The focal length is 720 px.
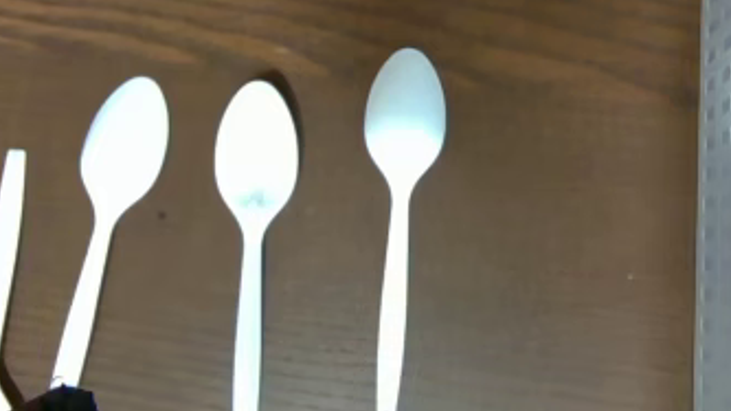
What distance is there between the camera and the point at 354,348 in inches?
12.95

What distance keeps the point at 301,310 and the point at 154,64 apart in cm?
13.4

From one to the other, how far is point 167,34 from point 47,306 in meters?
0.137

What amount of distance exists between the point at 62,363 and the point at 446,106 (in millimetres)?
210

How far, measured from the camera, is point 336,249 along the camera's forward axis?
0.332 metres

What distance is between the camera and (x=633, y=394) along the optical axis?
319 millimetres

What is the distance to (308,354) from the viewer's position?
330 mm

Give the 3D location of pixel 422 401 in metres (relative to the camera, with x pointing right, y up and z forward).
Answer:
(0.027, -0.088, 0.326)

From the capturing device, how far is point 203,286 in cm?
33.5

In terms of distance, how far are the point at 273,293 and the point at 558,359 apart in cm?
13.4

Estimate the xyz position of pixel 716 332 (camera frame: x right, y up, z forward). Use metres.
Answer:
(0.145, -0.053, 0.285)

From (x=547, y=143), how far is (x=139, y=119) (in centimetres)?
19.0

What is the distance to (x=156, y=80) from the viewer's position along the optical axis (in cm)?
34.2

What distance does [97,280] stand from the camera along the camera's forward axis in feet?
1.110

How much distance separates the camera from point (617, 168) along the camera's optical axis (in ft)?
1.067

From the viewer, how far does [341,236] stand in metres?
0.332

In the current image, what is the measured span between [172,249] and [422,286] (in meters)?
0.116

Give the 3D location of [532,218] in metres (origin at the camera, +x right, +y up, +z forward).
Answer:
(0.078, -0.006, 0.327)
